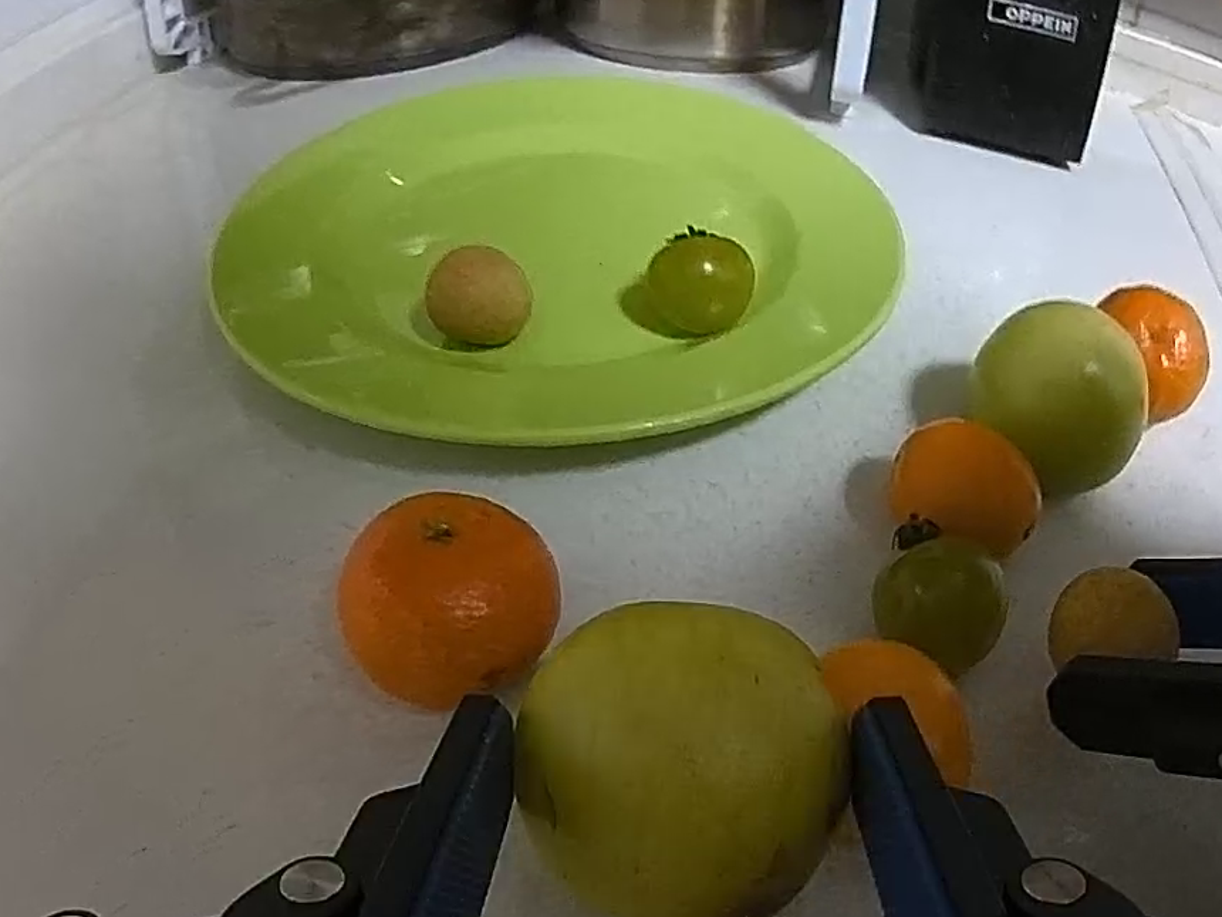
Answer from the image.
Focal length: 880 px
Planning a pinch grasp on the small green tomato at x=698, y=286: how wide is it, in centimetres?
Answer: 2.9
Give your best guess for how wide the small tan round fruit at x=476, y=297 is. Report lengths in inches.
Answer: 1.2
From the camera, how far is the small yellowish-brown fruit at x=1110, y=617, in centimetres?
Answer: 15.2
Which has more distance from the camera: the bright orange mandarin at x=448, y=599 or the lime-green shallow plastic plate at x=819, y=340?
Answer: lime-green shallow plastic plate
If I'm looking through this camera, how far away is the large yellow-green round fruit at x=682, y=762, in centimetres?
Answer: 10.4
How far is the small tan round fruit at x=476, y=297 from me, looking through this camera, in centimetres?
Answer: 22.1
